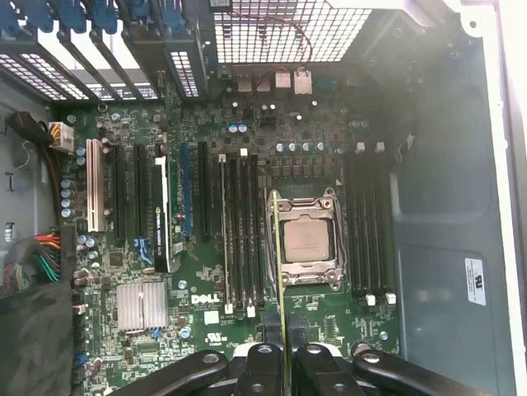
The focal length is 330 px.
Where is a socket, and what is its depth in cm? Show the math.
Pixel: (306, 239)
Edges: (303, 198), (310, 283)
Apparent size = sqrt((310 - 303)**2 + (283 - 198)**2) = 85 px
Physical size ~ 8.3 cm
Depth = focal length * physical size / apparent size = 330 * 8.3 / 85 = 32.2 cm
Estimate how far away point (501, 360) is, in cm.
20.0
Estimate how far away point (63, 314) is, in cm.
26.6
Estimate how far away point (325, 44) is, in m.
0.269
